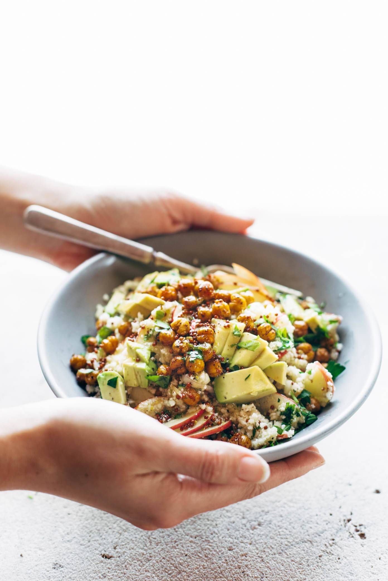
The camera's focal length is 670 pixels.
If you measured the salad with a tape, what would you get along its longest side? Answer in millimeters. Answer in a sentence.

The estimate for the length of the salad is 157 mm.

